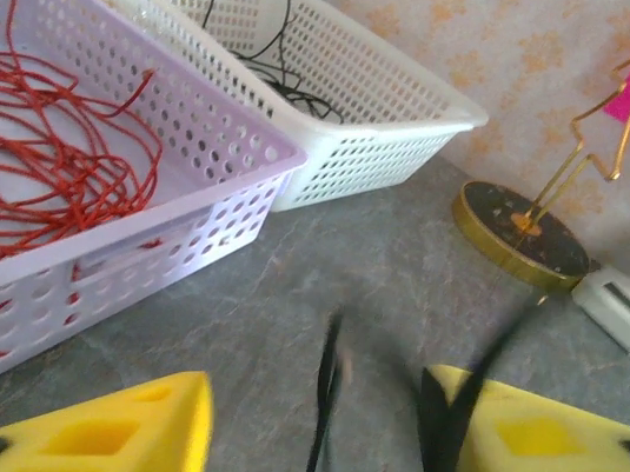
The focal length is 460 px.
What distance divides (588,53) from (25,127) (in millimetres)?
582

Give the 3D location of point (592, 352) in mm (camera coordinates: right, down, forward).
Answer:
(237, 99, 399)

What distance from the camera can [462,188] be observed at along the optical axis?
1.666 feet

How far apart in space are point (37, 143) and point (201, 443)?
30.9 centimetres

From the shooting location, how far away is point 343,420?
0.26 meters

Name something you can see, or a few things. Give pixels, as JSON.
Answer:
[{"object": "red cables", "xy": [32, 161]}]

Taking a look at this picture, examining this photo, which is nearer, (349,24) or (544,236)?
(544,236)

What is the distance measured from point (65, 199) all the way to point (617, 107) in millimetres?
515

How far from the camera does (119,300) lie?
241 mm

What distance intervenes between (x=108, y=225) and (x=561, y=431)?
17.3 centimetres

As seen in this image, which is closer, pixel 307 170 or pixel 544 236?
pixel 307 170

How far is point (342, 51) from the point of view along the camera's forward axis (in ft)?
1.78

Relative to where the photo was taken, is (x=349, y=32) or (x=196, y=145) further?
(x=349, y=32)

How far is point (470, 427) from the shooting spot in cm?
6.8

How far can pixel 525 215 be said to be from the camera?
19.85 inches

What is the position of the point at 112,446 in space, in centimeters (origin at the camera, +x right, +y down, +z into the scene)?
(-3.2, 3.3, 7.3)

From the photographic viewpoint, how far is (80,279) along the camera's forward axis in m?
0.20

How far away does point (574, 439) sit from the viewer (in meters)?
0.07
